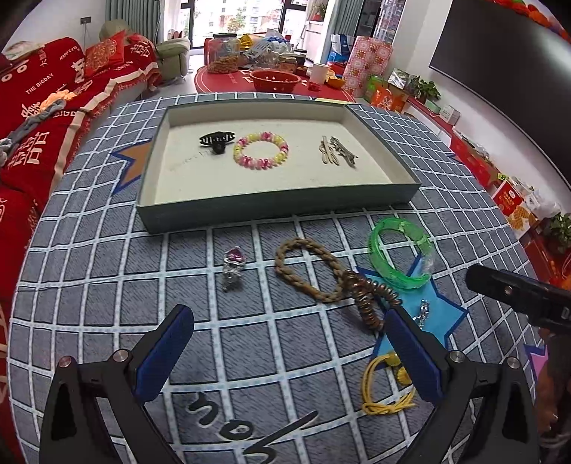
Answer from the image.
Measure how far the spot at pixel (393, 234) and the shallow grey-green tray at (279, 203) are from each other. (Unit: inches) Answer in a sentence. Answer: My estimate is 4.8 inches.
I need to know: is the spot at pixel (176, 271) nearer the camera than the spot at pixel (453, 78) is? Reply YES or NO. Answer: YES
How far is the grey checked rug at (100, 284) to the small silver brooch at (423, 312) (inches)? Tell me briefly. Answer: Around 10.7 inches, point to point.
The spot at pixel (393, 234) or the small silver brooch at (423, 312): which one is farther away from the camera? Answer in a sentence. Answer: The spot at pixel (393, 234) sits farther back.
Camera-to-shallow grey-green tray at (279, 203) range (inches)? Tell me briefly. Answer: Looks like 7.7 inches.
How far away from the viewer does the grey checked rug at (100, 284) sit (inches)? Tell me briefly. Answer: Looks like 5.6 inches.
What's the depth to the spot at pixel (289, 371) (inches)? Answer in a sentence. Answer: It's 5.2 inches away.
